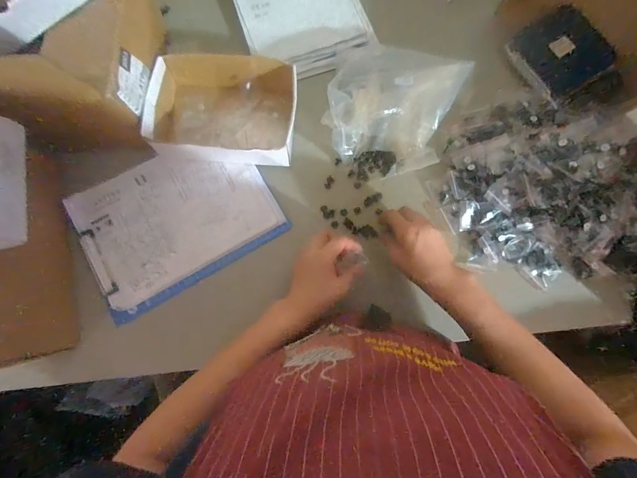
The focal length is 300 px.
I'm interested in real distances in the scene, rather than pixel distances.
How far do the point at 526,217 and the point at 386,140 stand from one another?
253 millimetres

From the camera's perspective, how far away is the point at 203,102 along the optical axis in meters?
0.53

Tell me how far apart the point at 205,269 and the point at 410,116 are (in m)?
0.41

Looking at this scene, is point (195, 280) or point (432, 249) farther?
point (195, 280)

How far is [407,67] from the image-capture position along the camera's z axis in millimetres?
481

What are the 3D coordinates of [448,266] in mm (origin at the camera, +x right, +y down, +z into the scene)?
(171, 37, 405)

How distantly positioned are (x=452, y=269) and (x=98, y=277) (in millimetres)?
521

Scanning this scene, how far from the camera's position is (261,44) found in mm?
553

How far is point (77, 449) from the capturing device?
1.525ft

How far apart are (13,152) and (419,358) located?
1.661 ft

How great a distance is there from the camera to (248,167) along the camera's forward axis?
20.27 inches

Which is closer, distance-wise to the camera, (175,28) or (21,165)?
(21,165)

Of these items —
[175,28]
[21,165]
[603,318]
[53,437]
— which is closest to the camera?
[21,165]

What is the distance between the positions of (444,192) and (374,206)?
0.12m

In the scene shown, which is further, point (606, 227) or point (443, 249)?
point (606, 227)

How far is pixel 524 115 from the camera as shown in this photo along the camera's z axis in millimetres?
539

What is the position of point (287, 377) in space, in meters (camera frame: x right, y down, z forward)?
(-0.027, 0.119, 0.261)

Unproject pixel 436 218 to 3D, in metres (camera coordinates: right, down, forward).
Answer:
(0.198, -0.034, 0.516)

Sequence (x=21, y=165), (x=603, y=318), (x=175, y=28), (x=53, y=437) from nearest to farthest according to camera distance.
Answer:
1. (x=21, y=165)
2. (x=53, y=437)
3. (x=603, y=318)
4. (x=175, y=28)

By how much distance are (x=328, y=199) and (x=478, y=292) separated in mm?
264

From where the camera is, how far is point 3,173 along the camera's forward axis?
0.33 m

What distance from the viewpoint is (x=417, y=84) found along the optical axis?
469mm

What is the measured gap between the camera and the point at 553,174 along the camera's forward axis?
464 millimetres
